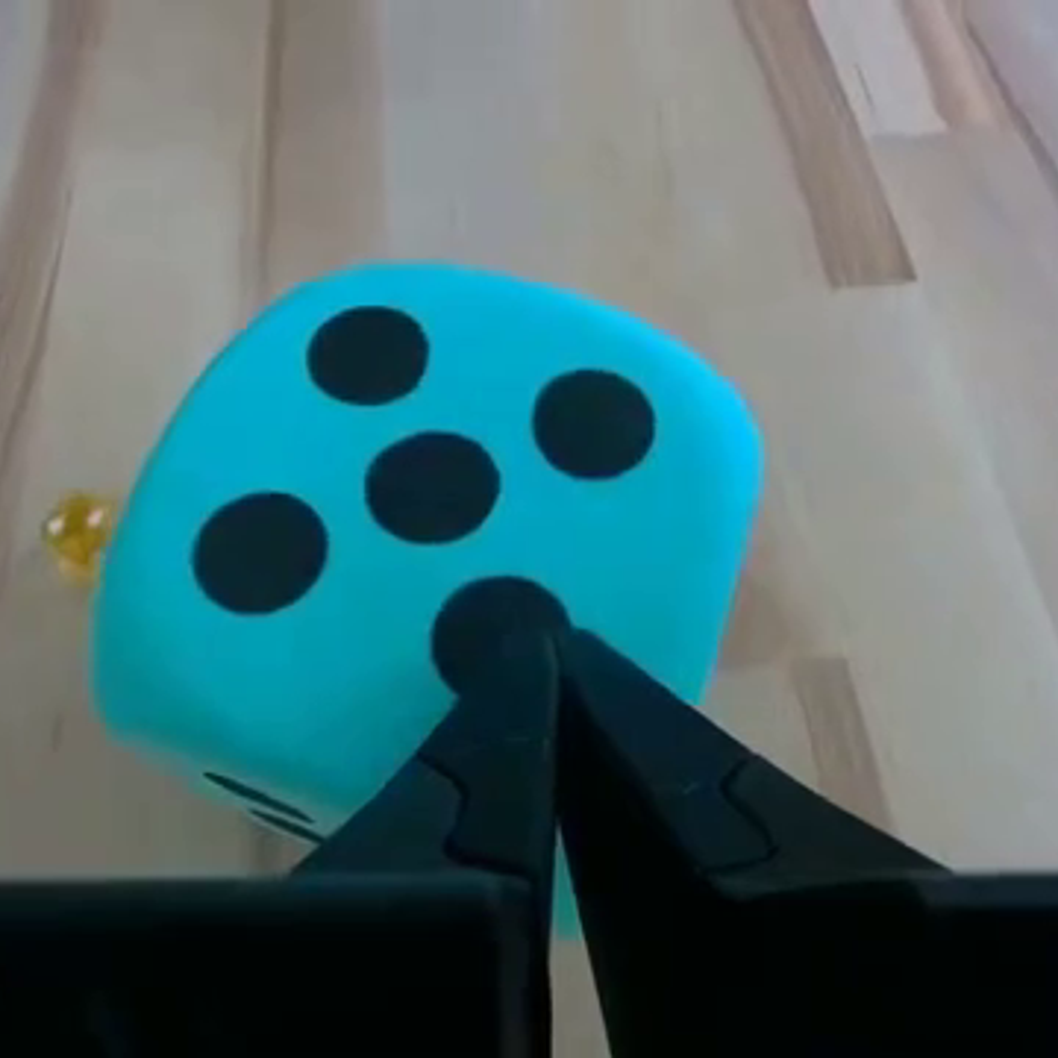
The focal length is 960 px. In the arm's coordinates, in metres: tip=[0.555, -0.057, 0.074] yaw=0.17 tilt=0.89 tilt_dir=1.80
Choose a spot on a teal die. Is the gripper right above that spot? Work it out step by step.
Teal die: pixel (454, 468)
Where the gripper would land: (563, 840)
Offset right in the picture ≈ -0.013 m
Offset up in the picture ≈ 0.031 m
Picture right, in the arm's axes = (cos(yaw), sin(yaw)) = (cos(0.17), sin(0.17)) = (0.986, 0.169)
Picture up, in the arm's axes = (-sin(yaw), cos(yaw)) = (-0.169, 0.986)
Move = offset right × picture right + offset up × picture up = -0.013 × (0.986, 0.169) + 0.031 × (-0.169, 0.986) = (-0.018, 0.028) m
New position = tip + move = (0.555, -0.057) + (-0.018, 0.028) = (0.537, -0.029) m
Distance to move = √((-0.018)² + 0.028²) = 0.033 m
Lined up (within 0.02 m)? 0.033 ≥ 0.02, so no
